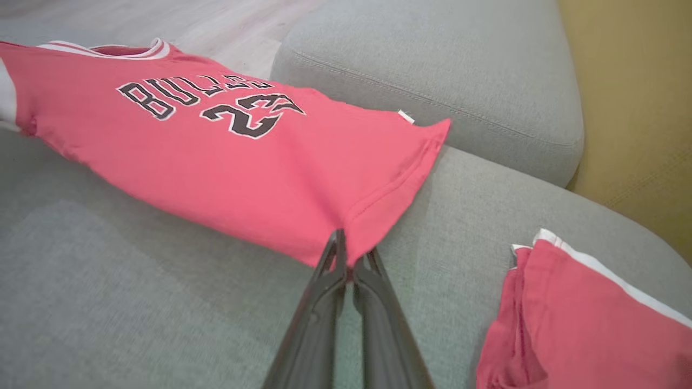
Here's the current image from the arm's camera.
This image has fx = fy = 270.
- more remote of the surface at (184, 43) and the garment near (243, 161): the surface at (184, 43)
- farther from camera (the surface at (421, 315) vs the surface at (320, 82)): the surface at (320, 82)
- less depth (the surface at (583, 368) vs the surface at (383, 28)): the surface at (583, 368)
- the surface at (57, 287)-the surface at (79, 205) closer to camera: the surface at (57, 287)
- the garment near (243, 161) distance from the surface at (79, 205): 0.131 m
